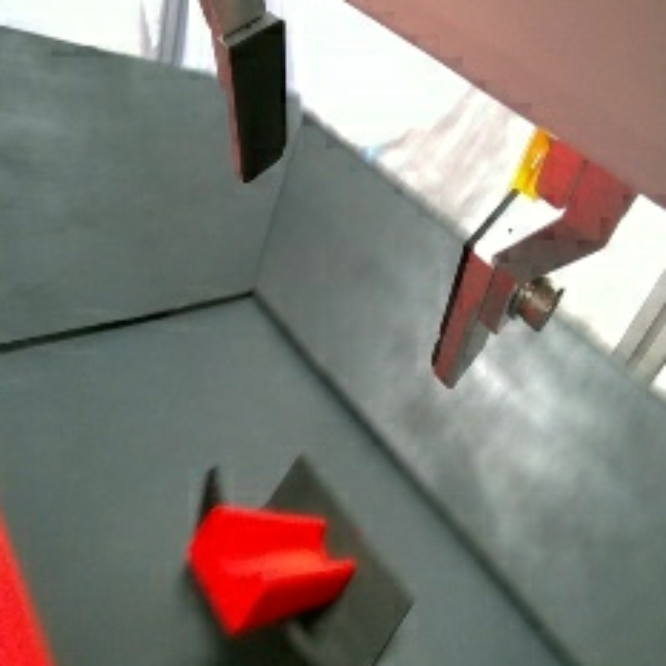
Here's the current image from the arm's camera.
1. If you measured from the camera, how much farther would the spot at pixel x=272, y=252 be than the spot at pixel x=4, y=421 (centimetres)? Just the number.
25.0
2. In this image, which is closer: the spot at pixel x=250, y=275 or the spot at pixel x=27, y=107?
spot at pixel x=27, y=107
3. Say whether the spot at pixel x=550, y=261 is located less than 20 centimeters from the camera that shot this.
Yes
